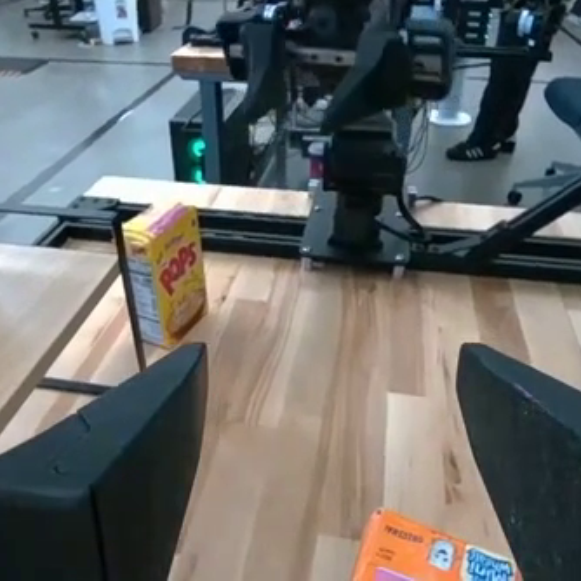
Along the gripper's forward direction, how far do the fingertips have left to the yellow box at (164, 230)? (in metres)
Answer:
Approx. 0.384 m.
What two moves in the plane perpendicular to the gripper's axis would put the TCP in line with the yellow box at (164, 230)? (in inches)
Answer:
Go 4.8 in to the left and 3.1 in down.
